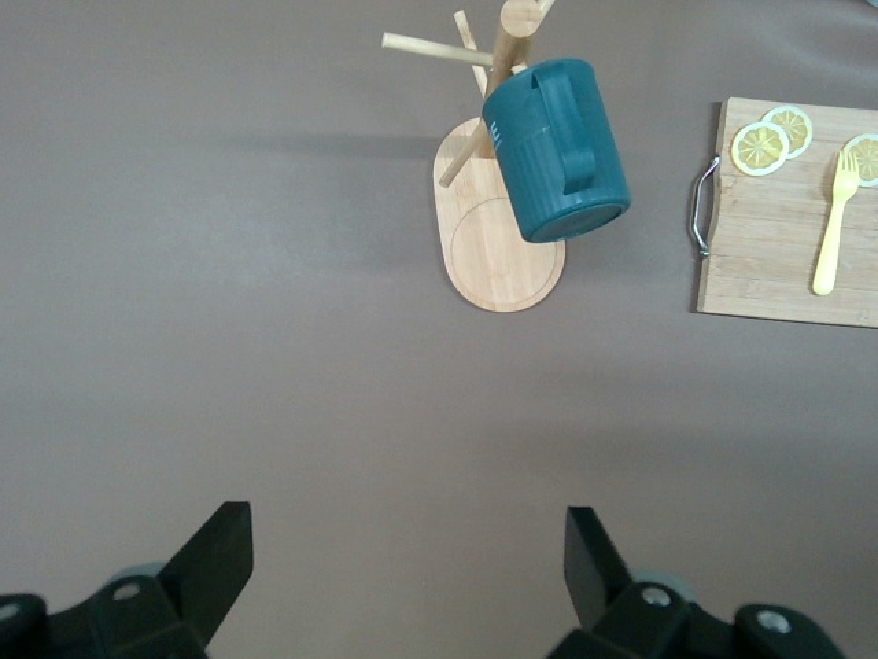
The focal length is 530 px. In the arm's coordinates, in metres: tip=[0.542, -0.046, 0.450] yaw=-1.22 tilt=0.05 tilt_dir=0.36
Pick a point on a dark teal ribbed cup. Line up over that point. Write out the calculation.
Dark teal ribbed cup: at (556, 153)
Going straight down, the gripper lands at: (435, 375)
Error right in the image ≈ 0.082 m
Error up in the image ≈ 0.166 m
Image right, in the arm's axes = (cos(yaw), sin(yaw)) = (cos(-1.22), sin(-1.22)) = (0.344, -0.939)
Image up, in the arm's axes = (-sin(yaw), cos(yaw)) = (0.939, 0.344)
Move = error right × image right + error up × image up = 0.082 × (0.344, -0.939) + 0.166 × (0.939, 0.344) = (0.184, -0.020) m
Target = tip + move = (0.542, -0.046) + (0.184, -0.020) = (0.726, -0.066) m
Distance to move = √(0.184² + (-0.020)²) = 0.185 m
Lined up to begin with (within 0.02 m)? 0.185 ≥ 0.02, so no
